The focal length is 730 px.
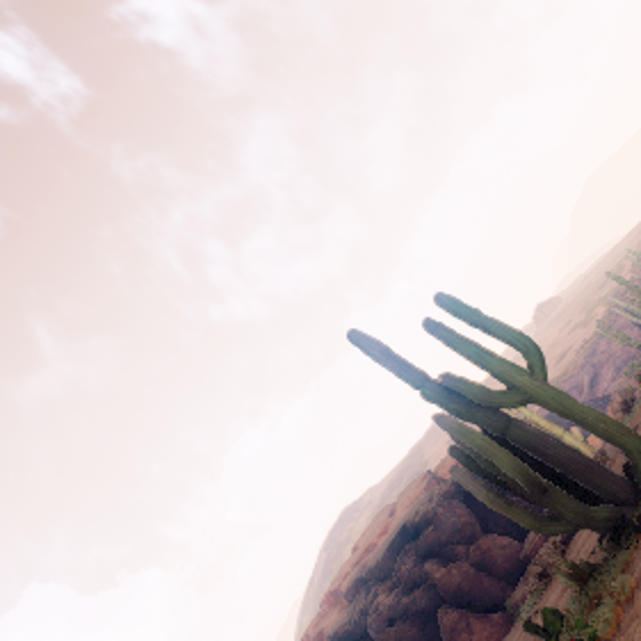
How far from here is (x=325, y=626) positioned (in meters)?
23.8

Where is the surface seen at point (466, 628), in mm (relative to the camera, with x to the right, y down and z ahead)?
(3219, 6778, 17963)

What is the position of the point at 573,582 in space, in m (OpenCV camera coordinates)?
(2.79, 2.84, 8.92)

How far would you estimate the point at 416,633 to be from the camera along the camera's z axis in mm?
19334

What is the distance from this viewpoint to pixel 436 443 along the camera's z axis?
83.8 meters

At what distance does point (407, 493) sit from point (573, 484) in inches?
671

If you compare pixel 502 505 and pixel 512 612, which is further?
pixel 512 612

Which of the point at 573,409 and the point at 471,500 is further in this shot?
the point at 471,500

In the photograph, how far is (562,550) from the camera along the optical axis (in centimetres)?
1590

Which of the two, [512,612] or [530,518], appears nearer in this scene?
[530,518]

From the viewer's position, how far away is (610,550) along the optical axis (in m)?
8.52

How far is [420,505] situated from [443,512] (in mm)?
1478

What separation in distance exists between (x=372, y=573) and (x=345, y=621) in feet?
5.41

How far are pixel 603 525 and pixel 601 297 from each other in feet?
250

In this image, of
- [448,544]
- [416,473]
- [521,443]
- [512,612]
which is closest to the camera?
[521,443]

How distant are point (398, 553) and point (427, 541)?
1280mm

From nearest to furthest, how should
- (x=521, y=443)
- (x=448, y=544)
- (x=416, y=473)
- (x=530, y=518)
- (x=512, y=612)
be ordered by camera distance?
(x=530, y=518) < (x=521, y=443) < (x=512, y=612) < (x=448, y=544) < (x=416, y=473)

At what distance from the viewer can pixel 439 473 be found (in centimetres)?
2509

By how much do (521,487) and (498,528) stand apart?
40.1 feet

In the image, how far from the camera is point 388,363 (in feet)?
32.2

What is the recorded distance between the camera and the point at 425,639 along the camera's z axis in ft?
63.2

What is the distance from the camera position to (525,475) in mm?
8284

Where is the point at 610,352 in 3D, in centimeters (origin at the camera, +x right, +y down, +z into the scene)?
(2376, 205, 6355)
